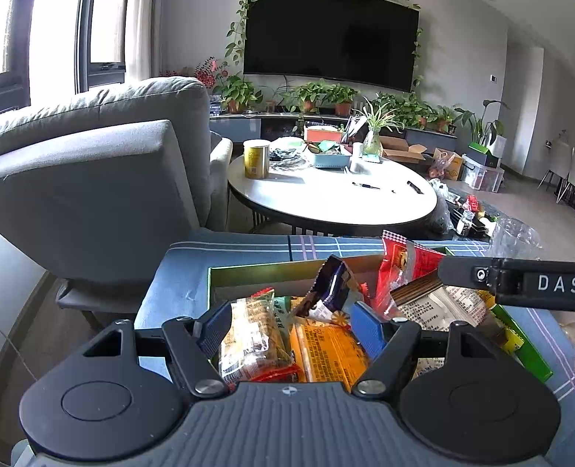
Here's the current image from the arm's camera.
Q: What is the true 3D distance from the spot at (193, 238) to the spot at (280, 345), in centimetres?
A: 28.5 centimetres
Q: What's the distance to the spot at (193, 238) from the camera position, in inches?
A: 16.0 inches
